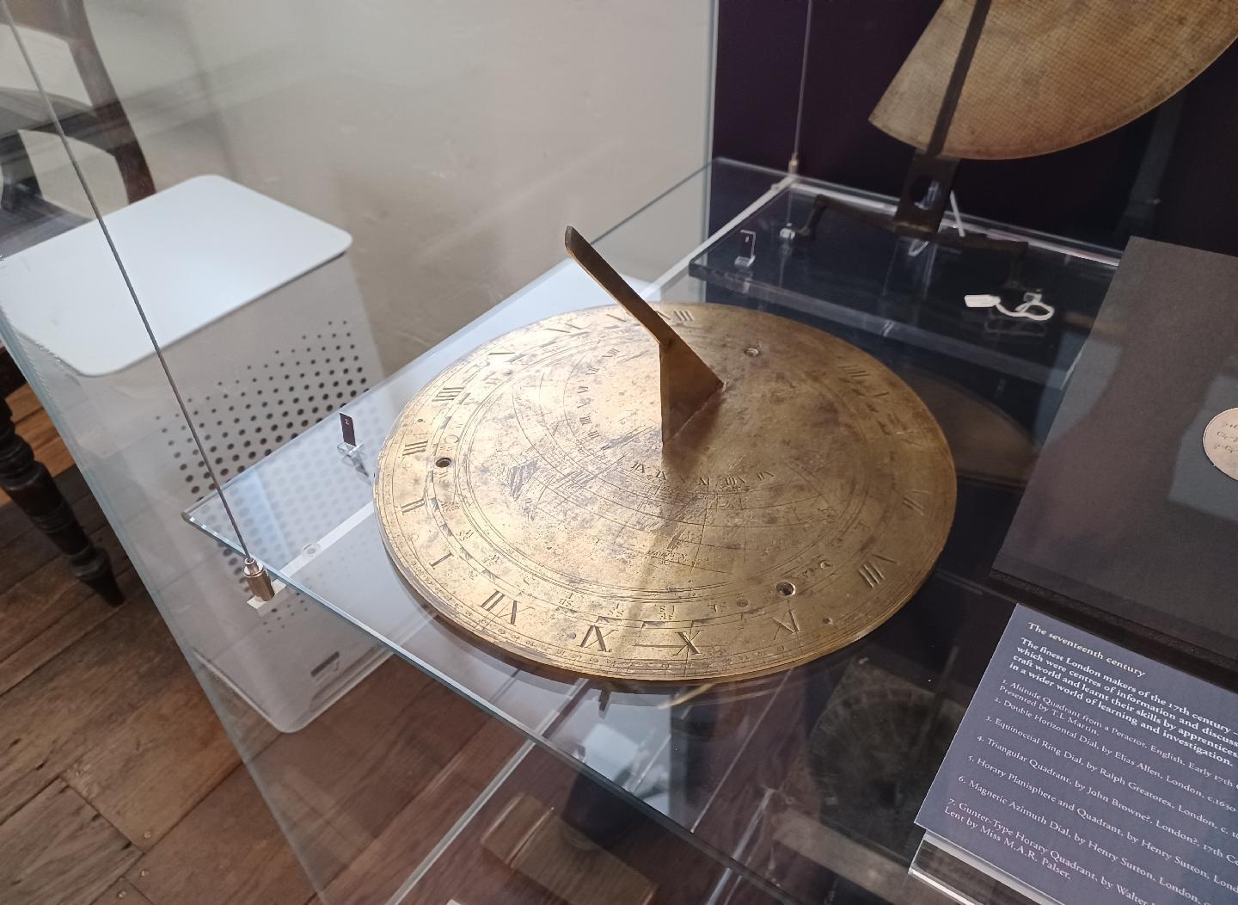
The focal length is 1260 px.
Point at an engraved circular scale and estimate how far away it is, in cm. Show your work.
Position in the image: (666, 492)
Edge pixels: (379, 487), (953, 496)
Size in the image = sqrt((953 - 379)**2 + (496 - 487)**2) = 574 px
Real size ~ 34.5 cm
Depth = focal length * real size / size in the image = 1260 * 34.5 / 574 = 75.7 cm
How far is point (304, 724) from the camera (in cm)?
108.0
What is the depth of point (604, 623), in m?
0.684
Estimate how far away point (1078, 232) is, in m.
0.979
